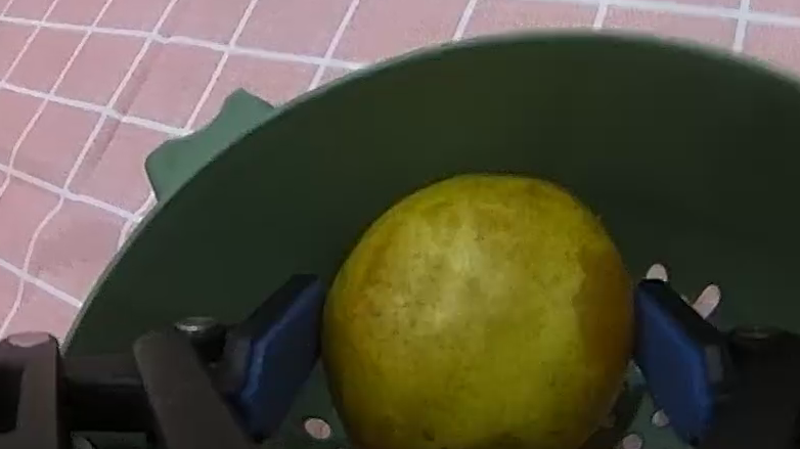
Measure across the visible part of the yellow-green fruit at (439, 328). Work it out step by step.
Real size ≈ 5.0 cm
Endpoints: (323, 328), (631, 328)
Size in the image = 631 - 323 = 308 px
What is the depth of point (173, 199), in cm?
15.4
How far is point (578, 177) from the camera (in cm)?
16.5
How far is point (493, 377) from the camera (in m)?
0.11
